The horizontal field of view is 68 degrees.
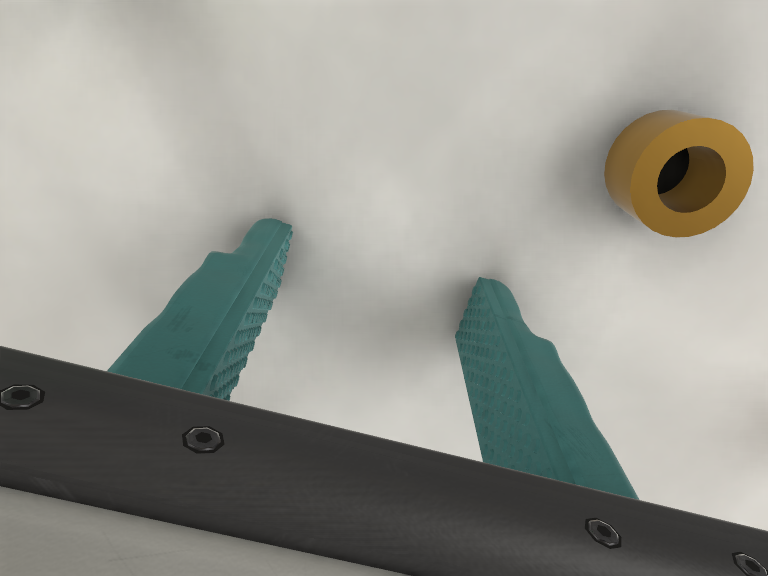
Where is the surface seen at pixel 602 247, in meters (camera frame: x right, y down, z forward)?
(0.069, -0.013, 0.180)

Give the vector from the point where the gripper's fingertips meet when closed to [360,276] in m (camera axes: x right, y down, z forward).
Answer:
(-0.005, -0.002, -0.001)

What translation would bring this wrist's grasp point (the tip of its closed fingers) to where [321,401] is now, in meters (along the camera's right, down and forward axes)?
(-0.020, 0.042, 0.018)

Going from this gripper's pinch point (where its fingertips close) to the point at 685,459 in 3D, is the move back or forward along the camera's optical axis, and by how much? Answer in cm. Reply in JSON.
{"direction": "forward", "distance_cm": 2.7}

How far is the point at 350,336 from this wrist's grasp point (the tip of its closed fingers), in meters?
0.022

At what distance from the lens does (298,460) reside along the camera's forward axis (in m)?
0.068

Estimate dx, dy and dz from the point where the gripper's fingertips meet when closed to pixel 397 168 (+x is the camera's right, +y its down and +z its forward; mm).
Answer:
(6, -34, -15)

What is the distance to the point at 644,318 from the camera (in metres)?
0.190

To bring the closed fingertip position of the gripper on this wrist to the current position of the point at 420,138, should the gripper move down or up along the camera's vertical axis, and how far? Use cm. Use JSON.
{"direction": "up", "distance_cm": 4.3}

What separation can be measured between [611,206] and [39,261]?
0.596 feet

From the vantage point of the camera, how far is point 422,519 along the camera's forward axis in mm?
65

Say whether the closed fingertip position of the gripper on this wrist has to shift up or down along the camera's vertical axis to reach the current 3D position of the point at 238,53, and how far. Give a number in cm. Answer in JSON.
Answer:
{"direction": "up", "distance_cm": 6.4}

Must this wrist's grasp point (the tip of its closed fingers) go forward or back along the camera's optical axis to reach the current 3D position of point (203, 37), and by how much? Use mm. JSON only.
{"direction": "back", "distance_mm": 28}

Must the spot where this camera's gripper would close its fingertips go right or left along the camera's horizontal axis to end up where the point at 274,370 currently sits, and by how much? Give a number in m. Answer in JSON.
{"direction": "left", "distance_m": 0.036}

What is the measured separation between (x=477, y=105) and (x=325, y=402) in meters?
0.112

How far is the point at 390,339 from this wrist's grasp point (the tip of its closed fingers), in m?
0.021

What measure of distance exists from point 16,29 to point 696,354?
0.759ft

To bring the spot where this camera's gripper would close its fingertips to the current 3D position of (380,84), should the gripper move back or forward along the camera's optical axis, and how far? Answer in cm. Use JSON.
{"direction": "back", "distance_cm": 2.4}

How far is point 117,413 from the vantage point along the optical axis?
66 mm

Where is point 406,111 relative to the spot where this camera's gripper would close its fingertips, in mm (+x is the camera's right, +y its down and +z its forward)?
(9, -50, -21)
